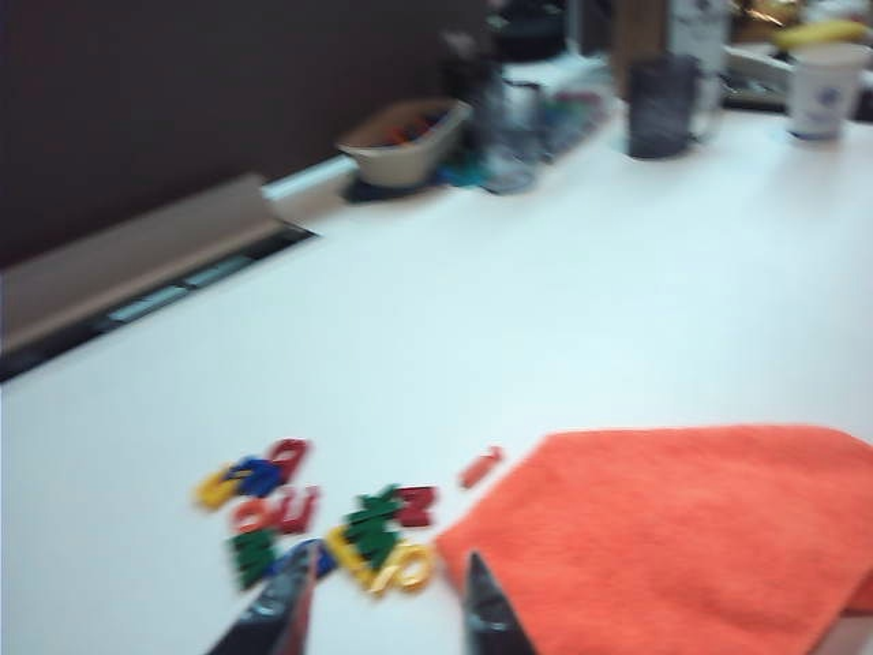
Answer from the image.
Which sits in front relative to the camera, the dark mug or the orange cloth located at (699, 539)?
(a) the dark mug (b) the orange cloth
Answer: (b) the orange cloth
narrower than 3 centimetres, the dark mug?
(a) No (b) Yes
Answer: (a) No
